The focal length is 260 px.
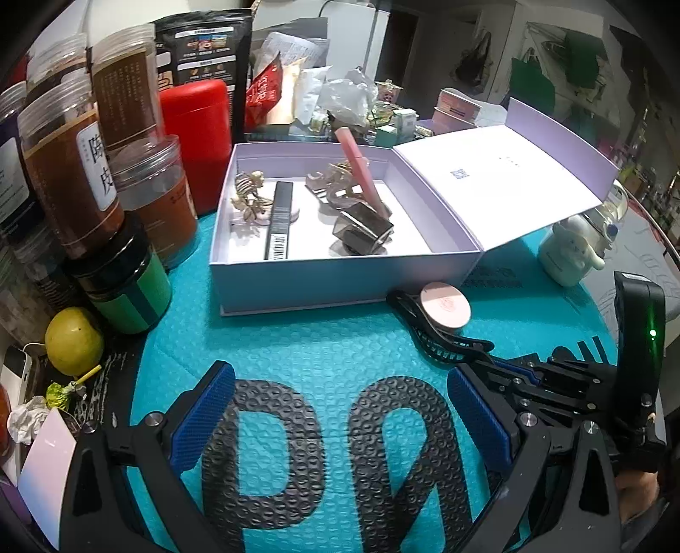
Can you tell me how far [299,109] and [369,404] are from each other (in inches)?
17.23

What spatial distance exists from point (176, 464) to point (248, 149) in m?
0.338

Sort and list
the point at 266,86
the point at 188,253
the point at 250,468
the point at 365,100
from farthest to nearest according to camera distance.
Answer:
1. the point at 365,100
2. the point at 266,86
3. the point at 188,253
4. the point at 250,468

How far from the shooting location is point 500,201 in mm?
228

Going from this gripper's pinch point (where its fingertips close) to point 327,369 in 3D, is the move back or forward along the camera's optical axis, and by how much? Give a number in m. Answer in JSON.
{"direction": "forward", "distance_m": 0.050}

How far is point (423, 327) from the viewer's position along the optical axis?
20.0 cm

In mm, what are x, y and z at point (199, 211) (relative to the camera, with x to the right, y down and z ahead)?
(-160, -89, 262)

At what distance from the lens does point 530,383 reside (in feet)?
0.449

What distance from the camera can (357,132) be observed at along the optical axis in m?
0.446

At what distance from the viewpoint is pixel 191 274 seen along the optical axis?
8.43 inches

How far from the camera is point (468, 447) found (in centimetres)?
15.1

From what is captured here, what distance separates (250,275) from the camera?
0.547ft

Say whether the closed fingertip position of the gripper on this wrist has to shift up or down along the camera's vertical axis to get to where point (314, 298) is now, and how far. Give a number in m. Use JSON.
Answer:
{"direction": "up", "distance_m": 0.026}

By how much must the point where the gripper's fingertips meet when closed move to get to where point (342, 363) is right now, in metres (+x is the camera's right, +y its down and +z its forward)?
(0.004, 0.020, 0.055)

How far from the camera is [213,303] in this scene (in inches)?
7.84

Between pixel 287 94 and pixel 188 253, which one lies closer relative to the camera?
pixel 188 253

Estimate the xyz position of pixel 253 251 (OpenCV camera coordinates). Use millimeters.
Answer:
(-81, -34, 238)

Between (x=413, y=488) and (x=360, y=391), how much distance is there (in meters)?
0.081

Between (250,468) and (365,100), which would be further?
(365,100)

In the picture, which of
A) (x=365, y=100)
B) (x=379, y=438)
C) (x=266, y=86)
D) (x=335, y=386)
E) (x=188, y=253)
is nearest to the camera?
(x=379, y=438)

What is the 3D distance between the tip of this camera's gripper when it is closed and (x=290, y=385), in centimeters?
6.0

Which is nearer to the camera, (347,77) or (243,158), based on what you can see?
(243,158)

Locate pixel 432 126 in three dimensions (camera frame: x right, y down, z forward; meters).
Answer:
(0.189, -0.322, 0.426)

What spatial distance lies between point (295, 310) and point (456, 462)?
174mm

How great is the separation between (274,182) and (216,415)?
1.010 ft

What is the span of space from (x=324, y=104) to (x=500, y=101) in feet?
6.044

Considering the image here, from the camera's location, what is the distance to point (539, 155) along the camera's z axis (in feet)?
0.838
